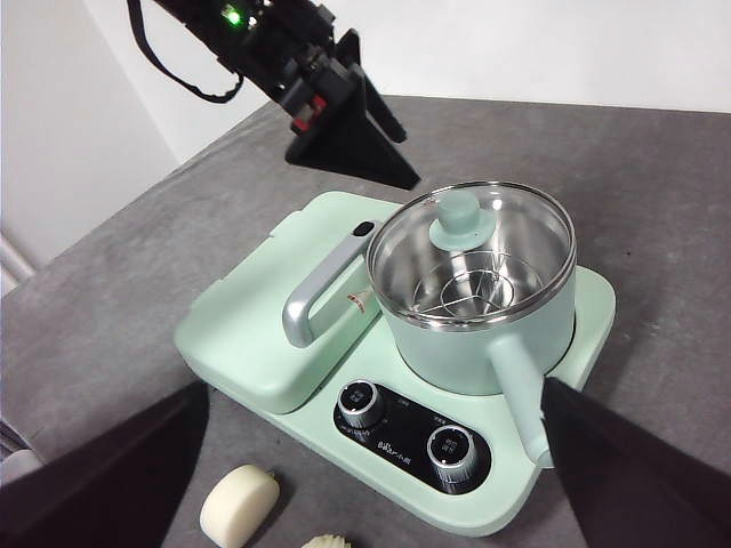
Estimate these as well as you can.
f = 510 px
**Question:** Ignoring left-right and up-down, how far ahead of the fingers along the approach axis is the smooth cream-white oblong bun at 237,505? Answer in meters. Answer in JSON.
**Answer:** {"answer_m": 0.208}

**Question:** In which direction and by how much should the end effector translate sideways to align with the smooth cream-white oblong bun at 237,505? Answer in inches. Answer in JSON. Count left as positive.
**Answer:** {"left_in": 4.3}

